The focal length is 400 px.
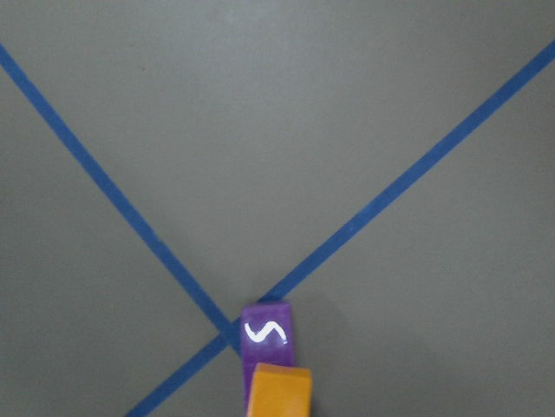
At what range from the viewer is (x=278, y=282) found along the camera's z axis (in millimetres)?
274

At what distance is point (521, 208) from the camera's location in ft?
0.889

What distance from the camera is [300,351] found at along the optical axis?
269 millimetres

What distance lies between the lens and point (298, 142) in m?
0.283

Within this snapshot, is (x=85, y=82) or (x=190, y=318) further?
(x=85, y=82)

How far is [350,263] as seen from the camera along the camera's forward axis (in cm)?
27.3

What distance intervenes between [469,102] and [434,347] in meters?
0.169

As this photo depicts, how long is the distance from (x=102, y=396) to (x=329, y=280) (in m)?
0.174

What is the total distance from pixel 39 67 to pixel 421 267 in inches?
12.30

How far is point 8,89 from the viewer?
0.298m

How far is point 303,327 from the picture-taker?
0.270 m

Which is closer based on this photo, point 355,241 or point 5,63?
point 355,241

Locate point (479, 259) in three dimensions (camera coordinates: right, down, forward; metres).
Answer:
(0.135, 0.035, 0.269)

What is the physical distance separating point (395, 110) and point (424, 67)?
0.038 meters

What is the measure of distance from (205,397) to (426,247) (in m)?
0.180

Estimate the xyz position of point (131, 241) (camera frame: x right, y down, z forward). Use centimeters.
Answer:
(-10.3, 2.4, 28.2)

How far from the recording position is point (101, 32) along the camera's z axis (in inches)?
11.77

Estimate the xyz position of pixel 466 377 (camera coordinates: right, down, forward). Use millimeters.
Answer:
(123, 111, 262)

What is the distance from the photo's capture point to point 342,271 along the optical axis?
0.273 m

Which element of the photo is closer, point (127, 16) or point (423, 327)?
point (423, 327)

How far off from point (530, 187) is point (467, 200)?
0.141 ft
